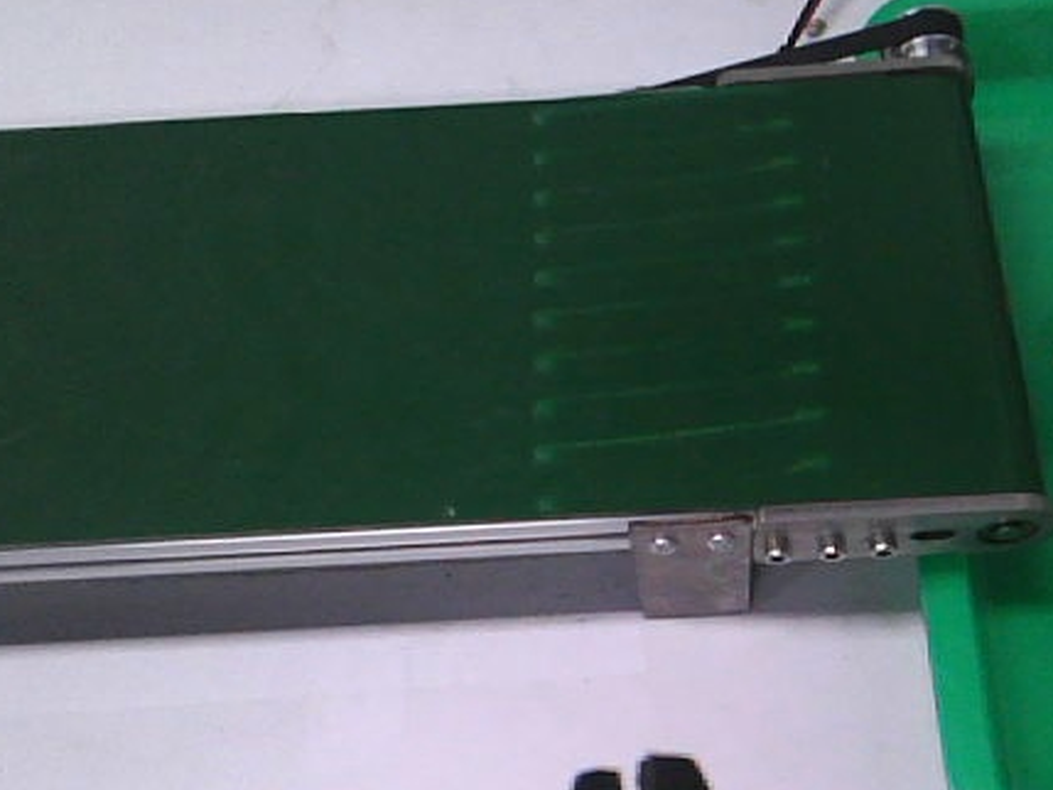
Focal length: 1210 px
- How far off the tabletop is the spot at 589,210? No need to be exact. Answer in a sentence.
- It's 7 centimeters up.
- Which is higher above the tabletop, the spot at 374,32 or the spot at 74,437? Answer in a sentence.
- It's the spot at 74,437.
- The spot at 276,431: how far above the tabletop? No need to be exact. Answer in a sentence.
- It's 7 centimeters up.
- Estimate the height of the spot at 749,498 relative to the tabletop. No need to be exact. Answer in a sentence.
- Its height is 6 centimeters.
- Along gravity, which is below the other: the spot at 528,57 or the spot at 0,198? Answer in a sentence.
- It's the spot at 528,57.
